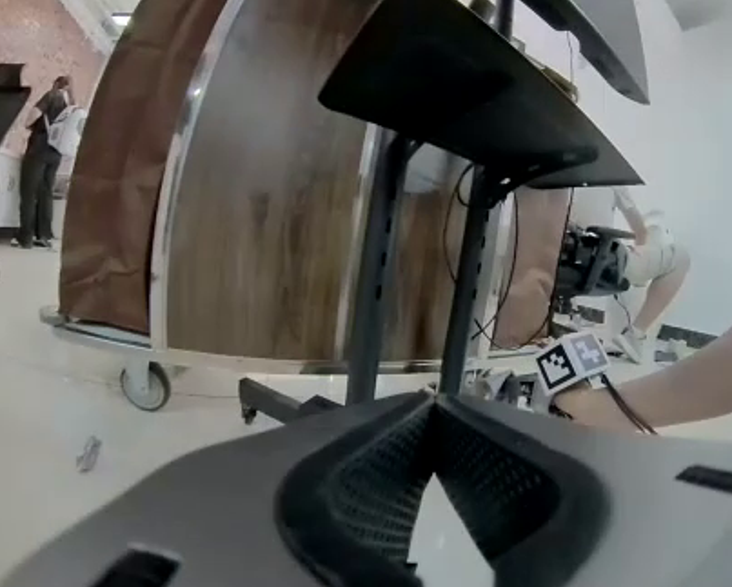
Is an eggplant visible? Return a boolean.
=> false
Distance of the shelf located at (467,82) from the lens (cm)? Roughly is fine. Reply in plain English.
=> From the lens, the shelf located at (467,82) is about 21 cm away.
Compute the depth of the spot at (229,295) in camera coordinates. Report lengths in cm. Roughly is fine. Reply in plain English.
=> The camera's distance to the spot at (229,295) comes out to 55 cm.
